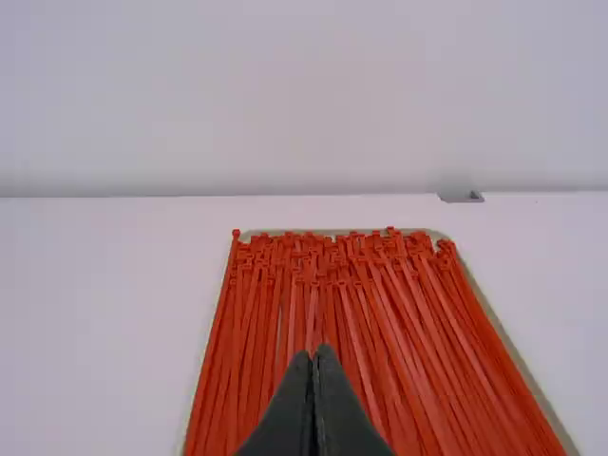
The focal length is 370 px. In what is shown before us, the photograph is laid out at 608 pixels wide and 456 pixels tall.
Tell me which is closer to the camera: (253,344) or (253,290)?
(253,344)

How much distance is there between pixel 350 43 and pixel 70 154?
42.5cm

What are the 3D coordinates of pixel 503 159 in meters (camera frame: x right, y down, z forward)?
(0.295, -0.112, 0.571)

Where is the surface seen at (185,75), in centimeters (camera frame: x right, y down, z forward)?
(-16.8, -20.7, 48.9)

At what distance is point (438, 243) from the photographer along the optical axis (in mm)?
445

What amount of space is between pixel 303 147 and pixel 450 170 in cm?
23.2

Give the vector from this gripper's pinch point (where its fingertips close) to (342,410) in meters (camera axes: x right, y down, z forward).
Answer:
(0.005, -0.004, -0.033)

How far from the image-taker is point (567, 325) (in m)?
0.346

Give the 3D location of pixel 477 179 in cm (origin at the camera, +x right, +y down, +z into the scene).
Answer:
(26.2, -8.4, 58.7)

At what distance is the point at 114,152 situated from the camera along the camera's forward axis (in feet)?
1.764

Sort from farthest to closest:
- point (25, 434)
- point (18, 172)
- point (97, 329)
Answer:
point (18, 172), point (97, 329), point (25, 434)

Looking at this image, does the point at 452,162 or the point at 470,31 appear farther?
the point at 452,162

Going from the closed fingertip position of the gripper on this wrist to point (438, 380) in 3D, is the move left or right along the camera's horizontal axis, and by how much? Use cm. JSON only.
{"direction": "right", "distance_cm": 9.7}

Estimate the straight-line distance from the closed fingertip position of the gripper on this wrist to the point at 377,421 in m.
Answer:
0.192

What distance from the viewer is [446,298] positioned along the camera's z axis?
364 millimetres

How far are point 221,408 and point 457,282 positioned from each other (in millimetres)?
254

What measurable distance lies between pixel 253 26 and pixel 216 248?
0.281 meters

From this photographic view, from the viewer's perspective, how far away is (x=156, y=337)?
0.327 metres

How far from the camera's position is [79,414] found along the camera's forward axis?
0.266 meters

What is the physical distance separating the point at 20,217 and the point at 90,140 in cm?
13.9

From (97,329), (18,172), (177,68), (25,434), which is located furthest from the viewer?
(18,172)

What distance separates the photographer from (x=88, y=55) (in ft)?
1.542

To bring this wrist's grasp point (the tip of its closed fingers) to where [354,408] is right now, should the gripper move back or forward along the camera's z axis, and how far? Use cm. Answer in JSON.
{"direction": "back", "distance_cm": 3.2}

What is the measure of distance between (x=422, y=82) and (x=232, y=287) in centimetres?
37.2

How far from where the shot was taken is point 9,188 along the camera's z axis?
55.6 cm

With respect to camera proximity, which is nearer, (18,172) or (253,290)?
(253,290)

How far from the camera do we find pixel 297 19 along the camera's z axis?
460 millimetres
